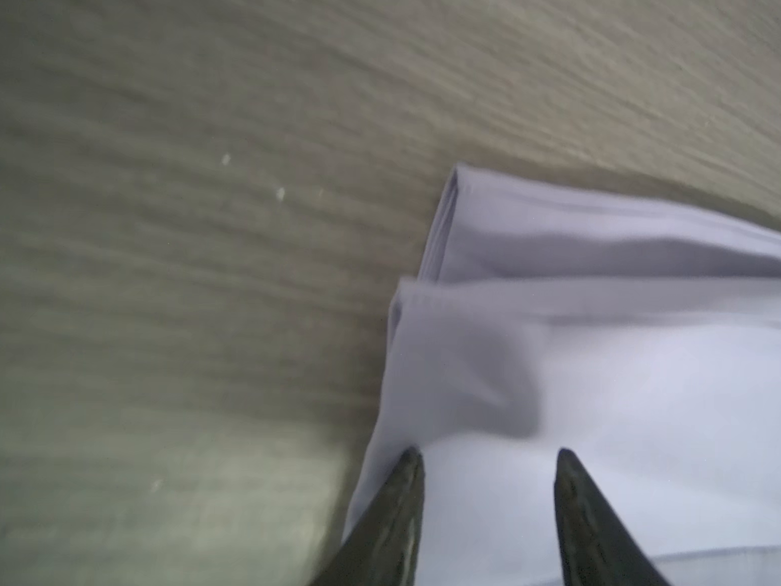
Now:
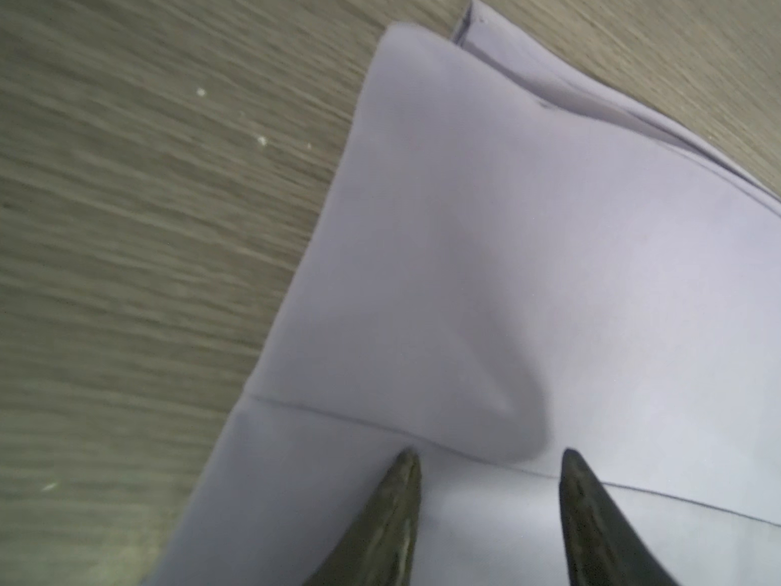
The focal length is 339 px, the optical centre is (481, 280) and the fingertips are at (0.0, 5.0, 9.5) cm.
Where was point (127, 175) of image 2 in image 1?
[179, 237]
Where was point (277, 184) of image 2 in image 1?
[297, 230]
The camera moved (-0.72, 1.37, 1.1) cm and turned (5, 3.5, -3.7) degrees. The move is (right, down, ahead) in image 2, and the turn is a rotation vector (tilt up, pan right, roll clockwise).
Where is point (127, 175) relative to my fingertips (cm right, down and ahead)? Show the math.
In image 1: (179, 237)
Lens distortion: small
Corrected for the turn = (179, 237) rotated by (-5, -3.5, 3.7) degrees = (146, 244)
Parallax in y = 244 - 175 = 69 px
Pixels from centre = 244 - 280 = -36 px
Depth = (focal length × move down - pixels from centre × move ahead) / parallax = (339 × 1.37 - (-36) × 1.1) / 69 = (464.43 - (-39.6)) / 69 = 504.03 / 69 = 7.3 cm
Right of the camera ≈ -7.7 cm
Down from the camera ≈ -2.1 cm
From the fingertips = (right, down, depth) - fingertips = (-7.7, -2.1, 7.3) - (0.0, 5.0, 9.5) = (-7.7, -7.1, -2.2) cm
Is that point where the fingertips would close? no
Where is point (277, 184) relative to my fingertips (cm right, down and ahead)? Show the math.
In image 1: (297, 230)
Lens distortion: small
Corrected for the turn = (297, 230) rotated by (-5, -3.5, 3.7) degrees = (274, 246)
Parallax in y = 246 - 184 = 62 px
Pixels from centre = 246 - 280 = -34 px
Depth = (focal length × move down - pixels from centre × move ahead) / parallax = (339 × 1.37 - (-34) × 1.1) / 62 = (464.43 - (-37.4)) / 62 = 501.83 / 62 = 8.1 cm
Right of the camera = (x - centre x) × depth / focal length = (277 - 481) × 8.1 / 339 = -4.9 cm
Down from the camera = (y - centre y) × depth / focal length = (184 - 280) × 8.1 / 339 = -2.3 cm
From the fingertips = (right, down, depth) - fingertips = (-4.9, -2.3, 8.1) - (0.0, 5.0, 9.5) = (-4.9, -7.3, -1.4) cm
Is that point where the fingertips would close? no
